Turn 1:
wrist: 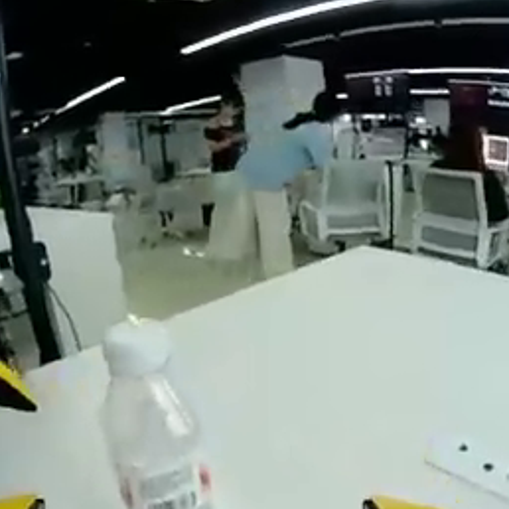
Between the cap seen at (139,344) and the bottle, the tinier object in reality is the cap.
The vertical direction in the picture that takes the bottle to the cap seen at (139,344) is up.
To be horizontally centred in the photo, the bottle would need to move right.
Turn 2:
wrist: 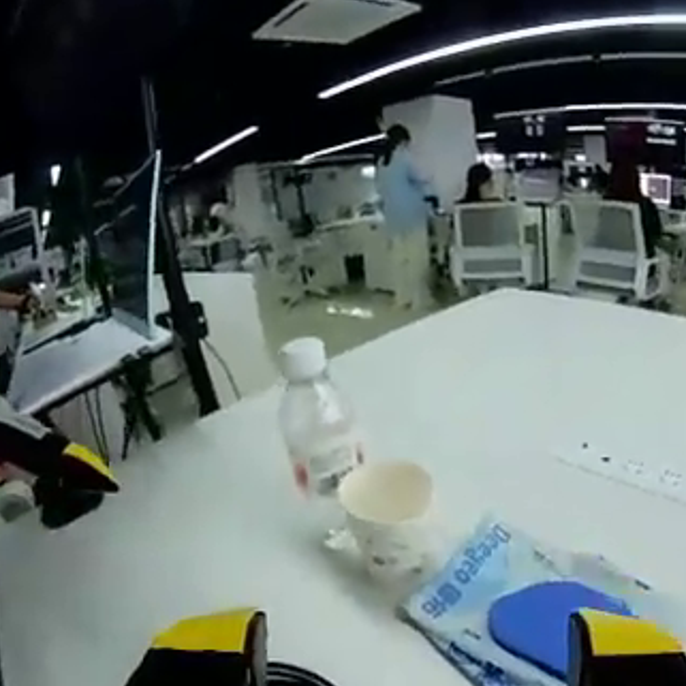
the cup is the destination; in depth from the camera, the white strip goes closer
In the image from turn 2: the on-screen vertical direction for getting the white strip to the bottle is down
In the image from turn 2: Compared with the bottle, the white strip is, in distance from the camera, farther.
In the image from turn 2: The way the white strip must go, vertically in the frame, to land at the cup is down.
